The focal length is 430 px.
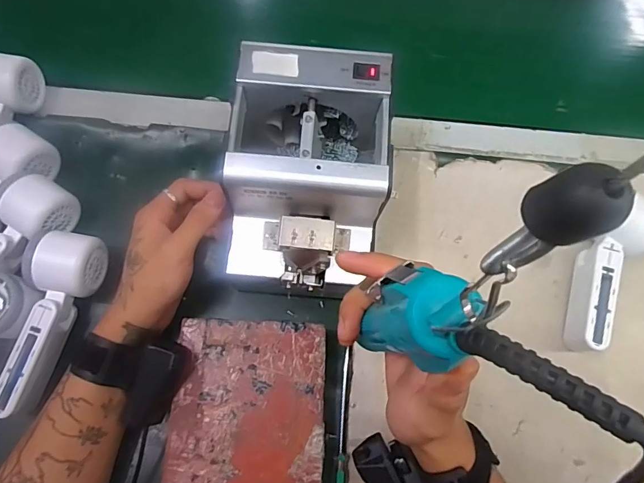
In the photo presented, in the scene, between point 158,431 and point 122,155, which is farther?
point 122,155

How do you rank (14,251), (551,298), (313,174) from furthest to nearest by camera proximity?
(551,298) > (14,251) > (313,174)

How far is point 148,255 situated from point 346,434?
238 millimetres

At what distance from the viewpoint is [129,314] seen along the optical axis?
1.134 feet

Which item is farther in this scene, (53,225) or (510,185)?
(510,185)

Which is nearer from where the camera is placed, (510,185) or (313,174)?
(313,174)

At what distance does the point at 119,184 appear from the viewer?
1.476ft

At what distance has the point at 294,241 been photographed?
1.126ft

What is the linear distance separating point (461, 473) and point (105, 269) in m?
0.358

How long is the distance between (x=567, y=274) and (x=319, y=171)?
297mm

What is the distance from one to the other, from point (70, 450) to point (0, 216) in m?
0.224

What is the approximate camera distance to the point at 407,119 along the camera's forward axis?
1.612ft

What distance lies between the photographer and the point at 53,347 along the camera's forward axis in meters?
0.381

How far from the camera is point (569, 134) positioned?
0.496 m

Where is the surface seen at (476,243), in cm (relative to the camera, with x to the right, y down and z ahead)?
(16.3, 0.2, 45.9)

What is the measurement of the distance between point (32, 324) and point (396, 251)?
345 mm

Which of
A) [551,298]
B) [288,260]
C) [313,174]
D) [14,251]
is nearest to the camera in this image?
[313,174]

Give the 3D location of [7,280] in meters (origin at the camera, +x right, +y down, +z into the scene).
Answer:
(-0.277, 0.035, 0.368)

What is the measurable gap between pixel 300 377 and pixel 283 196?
0.158 metres

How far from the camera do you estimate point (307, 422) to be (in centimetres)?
35.9

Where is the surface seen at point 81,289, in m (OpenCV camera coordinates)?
(-0.223, 0.045, 0.390)

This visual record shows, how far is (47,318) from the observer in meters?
0.367

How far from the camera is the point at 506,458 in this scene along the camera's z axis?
0.396 meters
